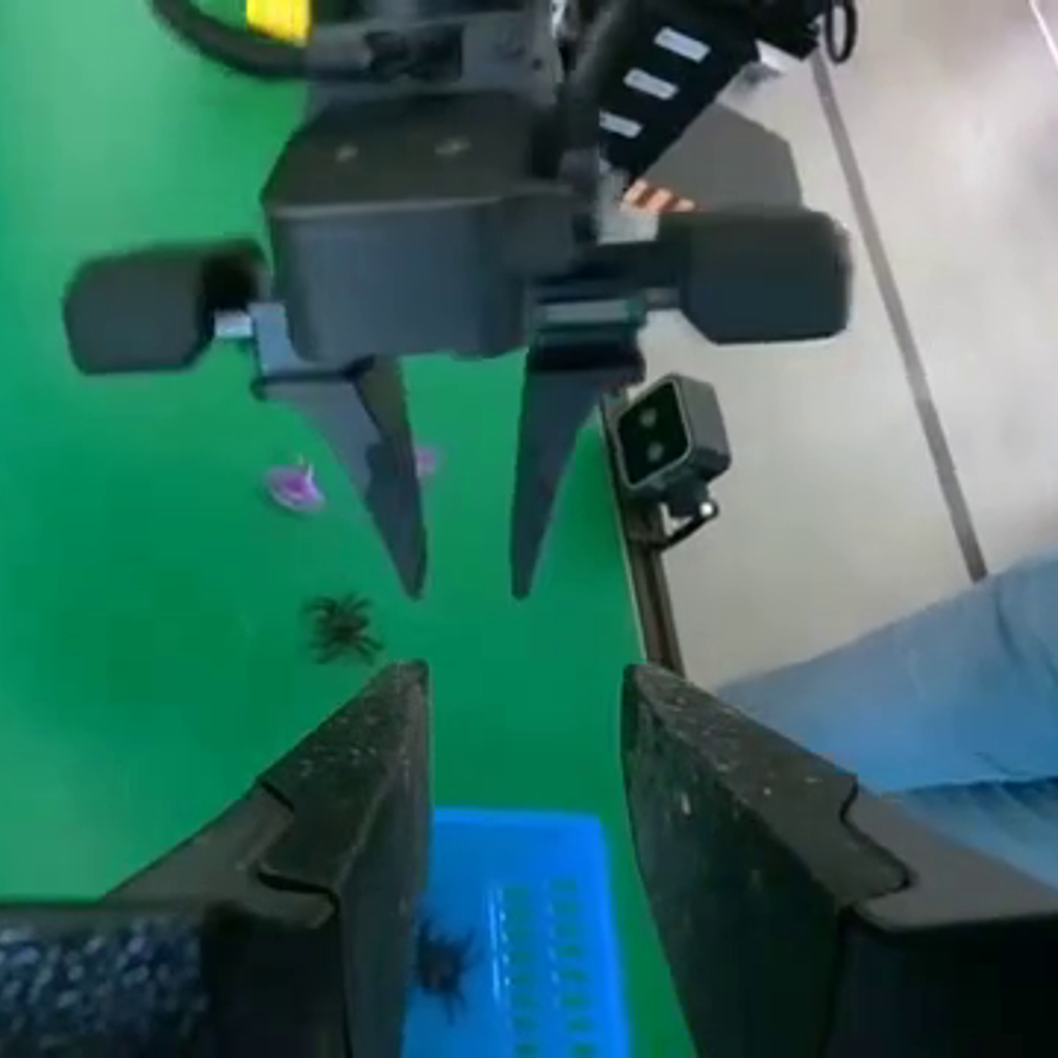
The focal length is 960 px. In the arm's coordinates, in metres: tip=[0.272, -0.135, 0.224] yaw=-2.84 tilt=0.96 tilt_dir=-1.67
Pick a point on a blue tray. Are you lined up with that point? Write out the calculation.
Blue tray: pixel (515, 897)
Where the gripper would land, going straight down: (116, 924)
Error right in the picture: about 0.125 m
Error up in the picture: about 0.014 m
Picture right, in the arm's axes = (cos(yaw), sin(yaw)) = (cos(-2.84), sin(-2.84)) = (-0.955, -0.297)
Picture up, in the arm's axes = (-sin(yaw), cos(yaw)) = (0.297, -0.955)
Move = error right * picture right + error up * picture up = 0.125 * (-0.955, -0.297) + 0.014 * (0.297, -0.955) = (-0.115, -0.050) m
Goal = tip + move = (0.272, -0.135) + (-0.115, -0.050) = (0.157, -0.185) m
Length of the move = sqrt((-0.115)^2 + (-0.050)^2) = 0.125 m
Lined up (within 0.02 m)? 0.125 >= 0.02, so no
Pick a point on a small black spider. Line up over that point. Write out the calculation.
Small black spider: pixel (445, 950)
Where the gripper would land, going straight down: (116, 924)
Error right in the picture: about 0.107 m
Error up in the picture: about -0.002 m
Picture right, in the arm's axes = (cos(yaw), sin(yaw)) = (cos(-2.84), sin(-2.84)) = (-0.955, -0.297)
Picture up, in the arm's axes = (-sin(yaw), cos(yaw)) = (0.297, -0.955)
Move = error right * picture right + error up * picture up = 0.107 * (-0.955, -0.297) + (-0.002) * (0.297, -0.955) = (-0.103, -0.030) m
Goal = tip + move = (0.272, -0.135) + (-0.103, -0.030) = (0.169, -0.165) m
Length of the move = sqrt((-0.103)^2 + (-0.030)^2) = 0.107 m
Lined up to begin with (within 0.02 m)? 0.107 >= 0.02, so no
